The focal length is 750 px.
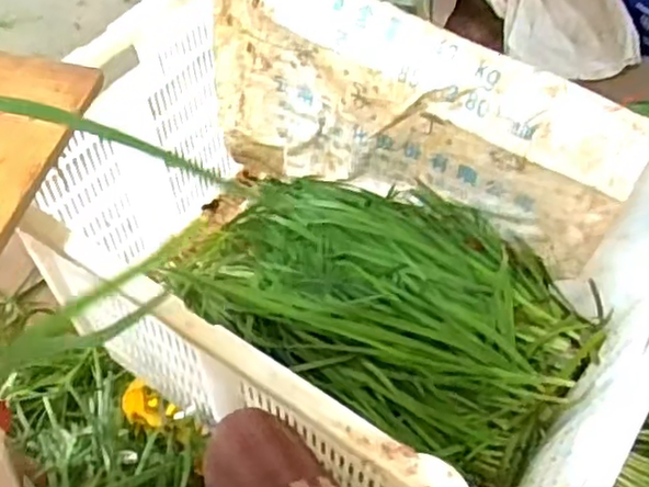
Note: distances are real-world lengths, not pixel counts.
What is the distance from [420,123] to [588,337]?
314mm

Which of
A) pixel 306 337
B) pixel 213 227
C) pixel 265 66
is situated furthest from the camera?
pixel 213 227

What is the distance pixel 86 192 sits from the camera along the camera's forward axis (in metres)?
0.928

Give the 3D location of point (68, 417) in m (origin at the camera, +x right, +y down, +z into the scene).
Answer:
(-0.385, 0.261, 1.105)

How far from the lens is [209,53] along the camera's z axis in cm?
100.8

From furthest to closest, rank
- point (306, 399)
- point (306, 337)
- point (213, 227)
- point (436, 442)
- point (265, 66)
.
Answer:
point (213, 227), point (265, 66), point (306, 337), point (436, 442), point (306, 399)

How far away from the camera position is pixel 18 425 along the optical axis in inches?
42.96

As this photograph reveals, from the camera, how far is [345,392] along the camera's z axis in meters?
0.801

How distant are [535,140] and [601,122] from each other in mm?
68

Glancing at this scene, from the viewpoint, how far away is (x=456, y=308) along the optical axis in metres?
0.925

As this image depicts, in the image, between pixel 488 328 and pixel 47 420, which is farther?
pixel 47 420

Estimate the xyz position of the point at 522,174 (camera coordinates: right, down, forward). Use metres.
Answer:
(0.226, -0.078, 0.879)

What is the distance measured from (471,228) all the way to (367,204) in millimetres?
152

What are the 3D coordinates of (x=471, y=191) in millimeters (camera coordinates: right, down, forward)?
(185, -65, 960)

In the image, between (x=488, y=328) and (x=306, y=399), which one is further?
(x=488, y=328)

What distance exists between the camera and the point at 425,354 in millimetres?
858

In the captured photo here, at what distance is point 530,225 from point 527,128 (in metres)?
0.172

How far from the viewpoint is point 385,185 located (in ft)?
3.392

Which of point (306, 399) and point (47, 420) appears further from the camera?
point (47, 420)

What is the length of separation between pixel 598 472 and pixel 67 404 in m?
0.810

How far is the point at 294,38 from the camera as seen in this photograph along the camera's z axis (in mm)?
949

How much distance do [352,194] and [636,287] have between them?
0.403 metres

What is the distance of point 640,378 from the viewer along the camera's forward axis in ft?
2.149
